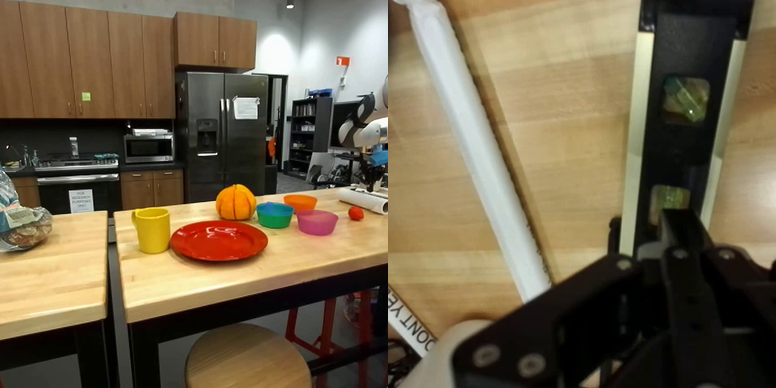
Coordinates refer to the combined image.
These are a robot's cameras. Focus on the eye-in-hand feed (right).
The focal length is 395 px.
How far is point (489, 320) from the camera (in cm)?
28.8
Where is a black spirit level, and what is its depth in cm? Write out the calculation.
Location: (679, 145)
Edge pixels: (629, 120), (728, 131)
Size in pixels = √((728 − 629)² + (131 − 120)²) = 100 px
Actual size ≈ 4.0 cm
Depth = focal length × actual size / size in pixels = 395 × 4.0 / 100 = 15.8 cm
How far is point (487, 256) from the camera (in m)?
0.264
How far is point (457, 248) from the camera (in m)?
0.267
